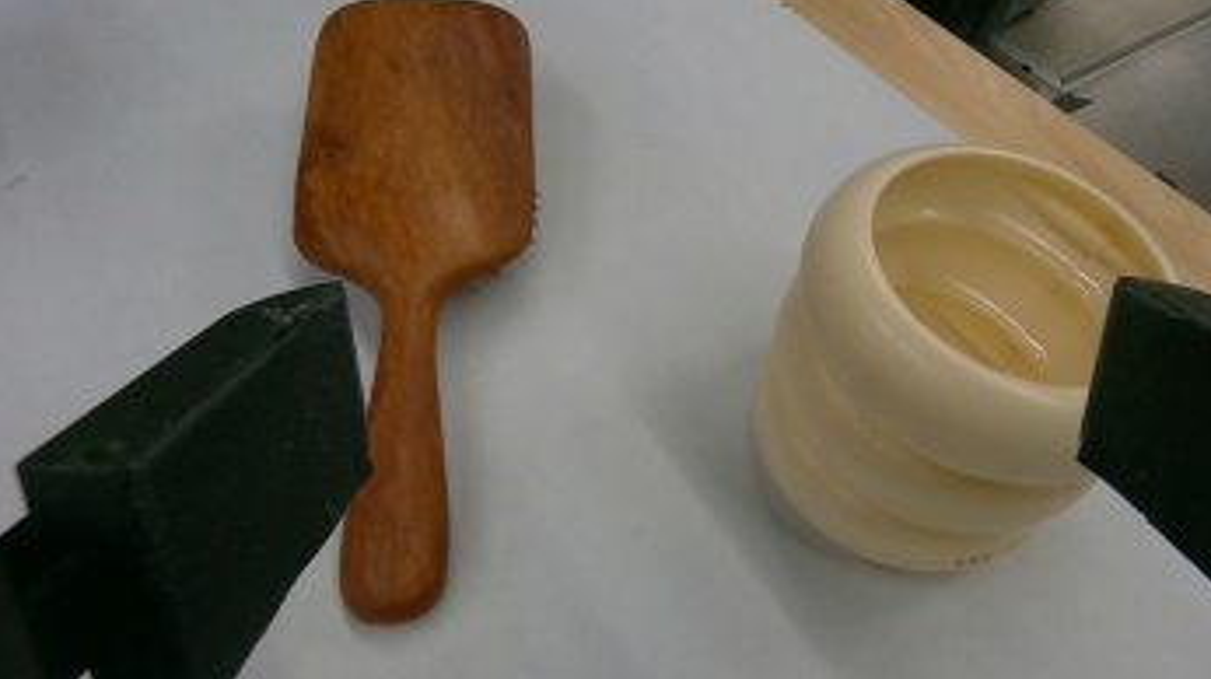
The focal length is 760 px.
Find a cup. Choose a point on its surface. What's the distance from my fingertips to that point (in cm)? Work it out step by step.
Where the fingertips would meet: pixel (731, 369), depth ≈ 11.2 cm
Cup: pixel (929, 379), depth ≈ 17.3 cm
Ahead = object depth − fingertip depth = 17.3 − 11.2 = 6.1 cm
Right of the fingertips ≈ 5.0 cm
Down from the fingertips ≈ 0.6 cm
Straight-line distance = √(ahead² + right² + down²) = √(6.1² + 5.0² + 0.6²) = 7.9 cm
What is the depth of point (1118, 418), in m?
0.09
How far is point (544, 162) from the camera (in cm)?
33.3
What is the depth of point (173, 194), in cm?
29.8
